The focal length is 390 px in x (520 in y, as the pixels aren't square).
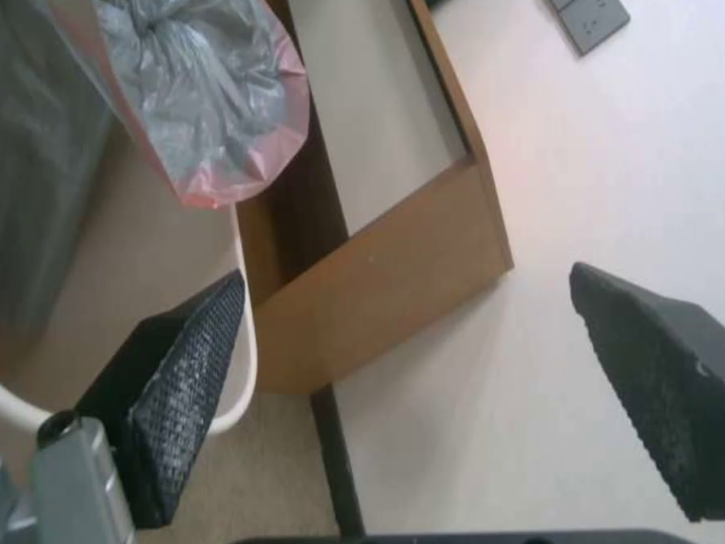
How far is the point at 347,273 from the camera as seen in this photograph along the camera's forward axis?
0.491 meters

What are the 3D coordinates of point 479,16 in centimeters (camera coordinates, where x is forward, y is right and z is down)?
(80.5, 24.5, -39.9)

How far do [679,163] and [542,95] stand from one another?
234mm

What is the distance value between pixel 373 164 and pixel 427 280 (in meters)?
0.176

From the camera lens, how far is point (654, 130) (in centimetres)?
62.4

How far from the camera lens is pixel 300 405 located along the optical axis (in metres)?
0.759

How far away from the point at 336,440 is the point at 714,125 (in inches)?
29.46

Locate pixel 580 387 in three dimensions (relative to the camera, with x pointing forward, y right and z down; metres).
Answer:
(0.593, 0.336, 0.133)

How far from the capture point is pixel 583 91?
0.683 meters

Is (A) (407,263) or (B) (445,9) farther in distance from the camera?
(B) (445,9)

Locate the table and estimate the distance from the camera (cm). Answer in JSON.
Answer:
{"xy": [390, 280], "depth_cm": 53.9}

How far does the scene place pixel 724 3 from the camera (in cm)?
61.9

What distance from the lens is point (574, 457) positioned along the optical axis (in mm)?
580

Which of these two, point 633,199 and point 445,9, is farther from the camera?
point 445,9

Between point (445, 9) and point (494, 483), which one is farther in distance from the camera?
point (445, 9)

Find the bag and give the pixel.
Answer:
(203, 100)

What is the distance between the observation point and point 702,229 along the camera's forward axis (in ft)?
1.859

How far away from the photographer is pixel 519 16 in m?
0.765

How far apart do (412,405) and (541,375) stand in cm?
22.3
